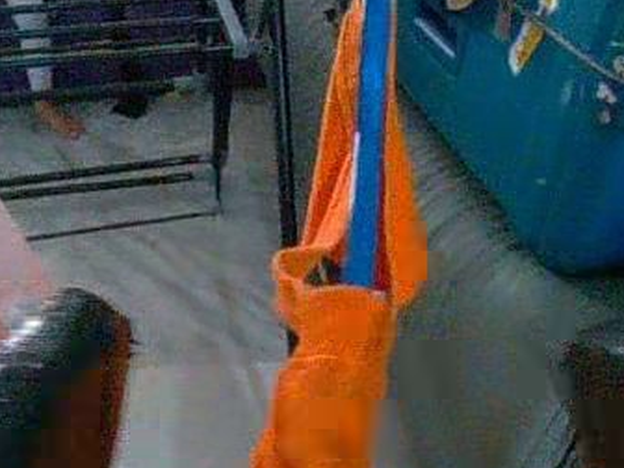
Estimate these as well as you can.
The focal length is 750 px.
Using depth, how far is the surface at 597,140 from the surface at 494,93 in centimeters? Answer: 12
Tell me how far into the scene the surface at 506,246 sits, measured from the camera. Answer in centimeters. Answer: 67
I want to know how far the surface at 526,238 is from the camera. Answer in centimeters. Answer: 64
which one closer to camera, the surface at 597,140 or the surface at 491,314? Answer: surface at 597,140
How much is the distance from the surface at 506,246 to the surface at 526,238 in centimeters? Answer: 4
